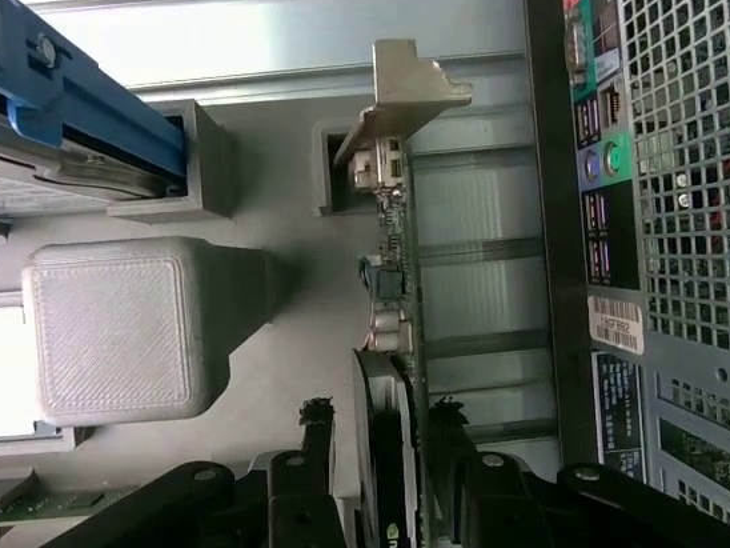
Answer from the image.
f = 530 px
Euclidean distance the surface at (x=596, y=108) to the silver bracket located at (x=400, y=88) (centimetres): 12.3
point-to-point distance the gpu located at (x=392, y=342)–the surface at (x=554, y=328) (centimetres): 9.3
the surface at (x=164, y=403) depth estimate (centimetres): 8.0
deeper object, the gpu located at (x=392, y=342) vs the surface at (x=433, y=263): surface at (x=433, y=263)
